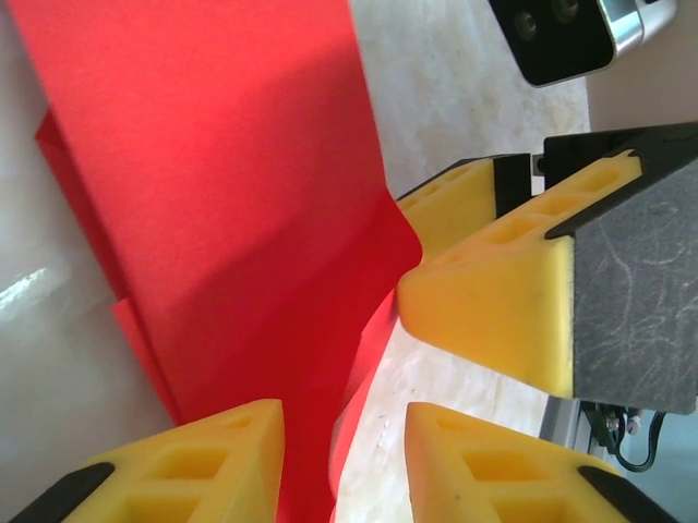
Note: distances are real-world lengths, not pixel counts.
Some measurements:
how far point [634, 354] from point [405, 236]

approximately 7.0 centimetres

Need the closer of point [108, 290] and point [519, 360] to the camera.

point [519, 360]

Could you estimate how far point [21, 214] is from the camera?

approximately 9.1 centimetres

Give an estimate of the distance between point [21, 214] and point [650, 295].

approximately 12.8 centimetres

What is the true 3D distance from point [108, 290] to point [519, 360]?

approximately 9.3 centimetres

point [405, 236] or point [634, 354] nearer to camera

point [634, 354]

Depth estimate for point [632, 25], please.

approximately 10.7 centimetres

